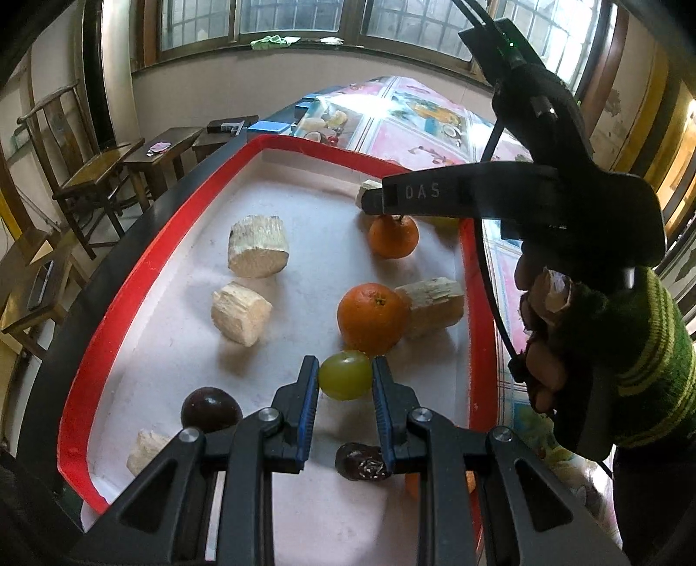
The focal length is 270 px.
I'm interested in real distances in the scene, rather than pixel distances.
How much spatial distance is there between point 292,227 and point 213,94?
1487 mm

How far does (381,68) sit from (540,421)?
133.3 cm

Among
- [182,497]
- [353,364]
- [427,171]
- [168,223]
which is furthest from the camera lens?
[168,223]

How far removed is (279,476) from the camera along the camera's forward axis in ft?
0.33

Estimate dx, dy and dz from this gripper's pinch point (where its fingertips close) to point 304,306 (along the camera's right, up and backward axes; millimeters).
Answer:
(-24, 28, -25)

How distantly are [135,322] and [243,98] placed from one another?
144.9 cm

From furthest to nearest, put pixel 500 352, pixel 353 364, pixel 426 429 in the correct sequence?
pixel 500 352, pixel 353 364, pixel 426 429

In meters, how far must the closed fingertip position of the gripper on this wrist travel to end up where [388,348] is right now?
0.02

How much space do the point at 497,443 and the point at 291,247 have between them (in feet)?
0.53

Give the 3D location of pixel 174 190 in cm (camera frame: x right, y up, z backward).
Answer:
(-16.8, 10.3, -21.1)

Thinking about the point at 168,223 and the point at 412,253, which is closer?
the point at 168,223

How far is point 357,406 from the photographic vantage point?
0.13 meters

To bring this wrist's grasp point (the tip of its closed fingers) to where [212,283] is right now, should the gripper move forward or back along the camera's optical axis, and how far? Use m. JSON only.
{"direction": "forward", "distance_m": 0.022}

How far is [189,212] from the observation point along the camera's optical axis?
0.507 feet

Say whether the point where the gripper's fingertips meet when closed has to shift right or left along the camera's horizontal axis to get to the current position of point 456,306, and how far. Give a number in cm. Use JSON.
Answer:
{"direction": "right", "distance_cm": 6.5}

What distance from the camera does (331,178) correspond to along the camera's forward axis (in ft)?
0.76

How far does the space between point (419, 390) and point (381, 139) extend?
0.26m

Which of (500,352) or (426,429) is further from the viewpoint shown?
(500,352)

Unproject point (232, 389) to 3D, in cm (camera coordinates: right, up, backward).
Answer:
(-5.7, -4.8, -12.1)

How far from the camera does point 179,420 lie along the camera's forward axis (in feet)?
0.35

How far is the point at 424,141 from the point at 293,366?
301 mm

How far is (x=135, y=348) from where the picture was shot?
0.12m

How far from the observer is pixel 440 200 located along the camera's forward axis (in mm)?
93

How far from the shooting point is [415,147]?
27.6 centimetres

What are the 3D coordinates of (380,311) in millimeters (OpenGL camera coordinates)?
(17, -8, -127)

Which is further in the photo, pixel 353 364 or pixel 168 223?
pixel 168 223

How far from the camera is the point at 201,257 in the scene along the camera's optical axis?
0.530ft
